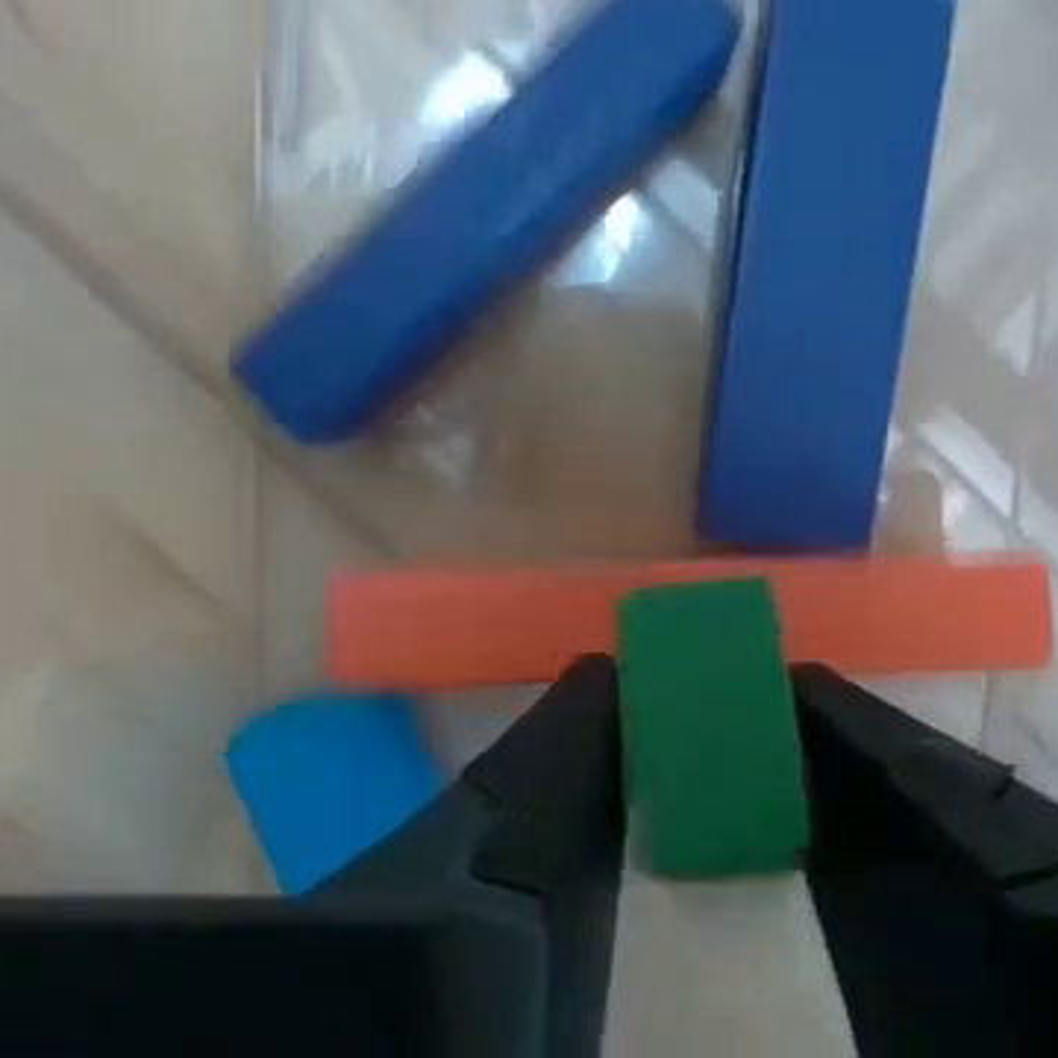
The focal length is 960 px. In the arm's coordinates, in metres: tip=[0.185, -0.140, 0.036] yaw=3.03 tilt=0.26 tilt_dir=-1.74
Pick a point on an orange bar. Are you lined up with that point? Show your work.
Orange bar: pixel (915, 618)
Going straight down, the gripper lands at: (712, 697)
Gap right in the image ≈ 0.027 m
Gap up in the image ≈ 0.007 m
Image right, in the arm's axes = (cos(yaw), sin(yaw)) = (cos(3.03), sin(3.03)) = (-0.994, 0.111)
Image up, in the arm's axes = (-sin(yaw), cos(yaw)) = (-0.111, -0.994)
Move = gap right × image right + gap up × image up = 0.027 × (-0.994, 0.111) + 0.007 × (-0.111, -0.994) = (-0.028, -0.004) m
Goal = tip + move = (0.185, -0.140) + (-0.028, -0.004) = (0.157, -0.144) m
Length of the move = √((-0.028)² + (-0.004)²) = 0.028 m
Lined up (within 0.02 m)? 0.028 ≥ 0.02, so no
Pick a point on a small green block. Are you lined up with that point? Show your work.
Small green block: pixel (709, 721)
Going straight down, the gripper lands at: (712, 697)
Gap right in the image ≈ -0.004 m
Gap up in the image ≈ 0.006 m, after correcting for the viewing angle (in raw pixels, the point is below the landing spot)
Image right, in the arm's axes = (cos(yaw), sin(yaw)) = (cos(3.03), sin(3.03)) = (-0.994, 0.111)
Image up, in the arm's axes = (-sin(yaw), cos(yaw)) = (-0.111, -0.994)
Move = gap right × image right + gap up × image up = -0.004 × (-0.994, 0.111) + 0.006 × (-0.111, -0.994) = (0.003, -0.006) m
Goal = tip + move = (0.185, -0.140) + (0.003, -0.006) = (0.188, -0.146) m
Length of the move = √(0.003² + (-0.006)²) = 0.007 m
Lined up (within 0.02 m)? 0.007 < 0.02, so yes
